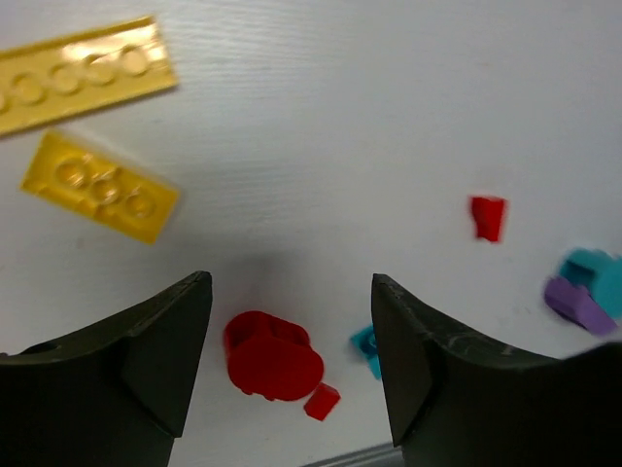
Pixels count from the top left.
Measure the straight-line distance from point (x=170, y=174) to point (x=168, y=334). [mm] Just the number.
126
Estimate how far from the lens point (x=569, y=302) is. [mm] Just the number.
304
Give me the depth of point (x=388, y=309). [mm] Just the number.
118
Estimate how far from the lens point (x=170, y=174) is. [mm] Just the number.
209
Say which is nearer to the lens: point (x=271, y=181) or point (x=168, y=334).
point (x=168, y=334)
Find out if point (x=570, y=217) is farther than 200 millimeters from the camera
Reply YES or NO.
YES
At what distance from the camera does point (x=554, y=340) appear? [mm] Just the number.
349
